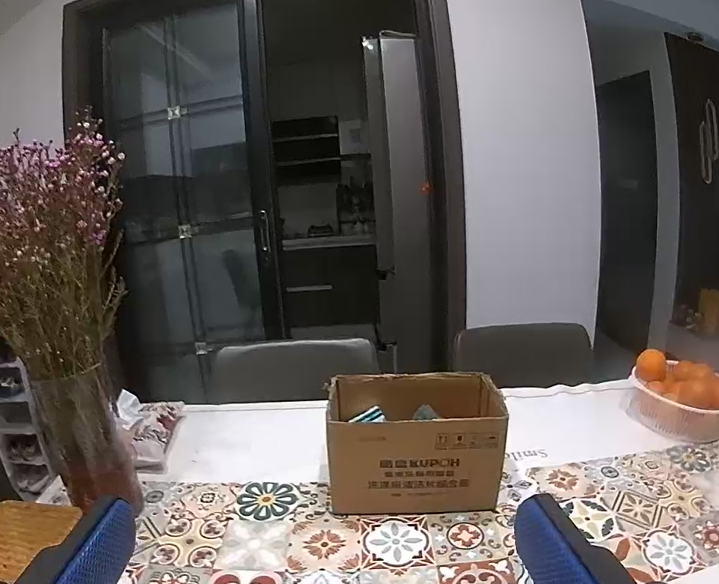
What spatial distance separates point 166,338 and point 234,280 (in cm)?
42.0

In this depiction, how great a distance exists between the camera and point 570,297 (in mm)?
1773

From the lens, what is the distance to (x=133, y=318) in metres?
1.878

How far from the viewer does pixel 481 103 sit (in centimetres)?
160.9

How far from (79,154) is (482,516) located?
27.74 inches

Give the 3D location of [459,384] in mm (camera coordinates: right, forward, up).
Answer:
(154, 681, -138)

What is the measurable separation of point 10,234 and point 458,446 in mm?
603

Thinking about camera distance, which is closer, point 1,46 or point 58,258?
point 58,258

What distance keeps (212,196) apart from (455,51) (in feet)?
3.645

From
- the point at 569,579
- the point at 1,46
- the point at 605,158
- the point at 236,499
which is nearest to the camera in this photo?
the point at 569,579

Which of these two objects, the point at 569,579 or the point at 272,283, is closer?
the point at 569,579

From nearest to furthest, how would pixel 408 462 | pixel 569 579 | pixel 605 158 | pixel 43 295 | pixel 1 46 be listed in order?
pixel 569 579, pixel 43 295, pixel 408 462, pixel 1 46, pixel 605 158

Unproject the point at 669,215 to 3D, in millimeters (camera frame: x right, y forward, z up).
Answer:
(2080, 2572, 598)

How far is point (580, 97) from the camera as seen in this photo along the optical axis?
1.596 metres

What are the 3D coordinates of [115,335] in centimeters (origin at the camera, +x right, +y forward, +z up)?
(-109.8, 187.4, -16.8)

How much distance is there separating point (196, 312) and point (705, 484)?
1.854 meters

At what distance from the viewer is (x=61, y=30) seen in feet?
4.802

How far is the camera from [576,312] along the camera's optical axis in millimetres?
1786

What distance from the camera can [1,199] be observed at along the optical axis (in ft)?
1.357

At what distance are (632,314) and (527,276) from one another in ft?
6.594

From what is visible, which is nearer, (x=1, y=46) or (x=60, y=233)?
(x=60, y=233)

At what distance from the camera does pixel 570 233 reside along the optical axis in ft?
5.634

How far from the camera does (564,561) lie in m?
0.079
